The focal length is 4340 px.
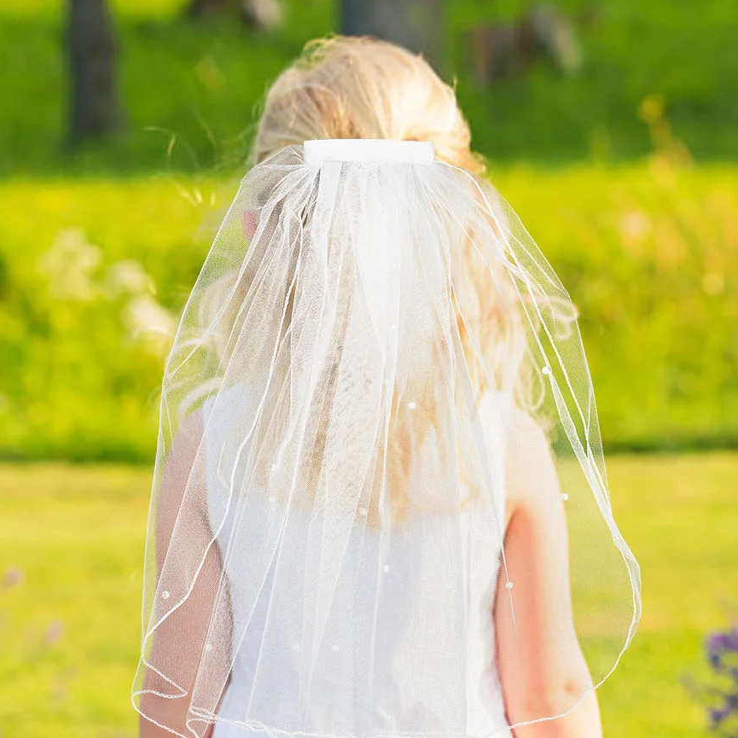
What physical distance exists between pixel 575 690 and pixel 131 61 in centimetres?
3458

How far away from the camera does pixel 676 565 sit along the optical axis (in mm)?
15328

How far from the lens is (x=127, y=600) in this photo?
586 inches

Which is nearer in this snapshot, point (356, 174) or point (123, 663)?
point (356, 174)

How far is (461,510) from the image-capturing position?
18.3 ft

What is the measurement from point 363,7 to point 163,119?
16.1m

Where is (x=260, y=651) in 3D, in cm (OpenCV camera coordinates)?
(-14, 36, 554)

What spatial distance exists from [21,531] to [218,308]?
10.8 m

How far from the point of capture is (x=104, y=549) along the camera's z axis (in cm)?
1609

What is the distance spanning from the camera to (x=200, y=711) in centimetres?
555

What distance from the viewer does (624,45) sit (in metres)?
39.4

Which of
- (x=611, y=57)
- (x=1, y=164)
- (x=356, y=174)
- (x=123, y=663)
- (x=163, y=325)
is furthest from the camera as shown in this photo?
(x=611, y=57)

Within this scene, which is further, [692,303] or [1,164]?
[1,164]

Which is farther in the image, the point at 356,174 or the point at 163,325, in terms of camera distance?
the point at 163,325

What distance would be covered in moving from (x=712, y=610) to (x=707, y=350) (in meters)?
5.48

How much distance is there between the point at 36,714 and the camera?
1258 cm

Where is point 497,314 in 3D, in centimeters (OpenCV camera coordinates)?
(17, -7, 589)

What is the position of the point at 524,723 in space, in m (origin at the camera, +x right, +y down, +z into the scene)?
(0.20, 0.46, 5.57)

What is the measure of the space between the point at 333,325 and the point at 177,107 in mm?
31018

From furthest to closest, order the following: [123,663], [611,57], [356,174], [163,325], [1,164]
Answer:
[611,57] → [1,164] → [163,325] → [123,663] → [356,174]

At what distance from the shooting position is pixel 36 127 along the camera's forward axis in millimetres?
35782

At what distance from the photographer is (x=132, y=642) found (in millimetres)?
13930

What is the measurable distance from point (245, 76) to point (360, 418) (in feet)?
106
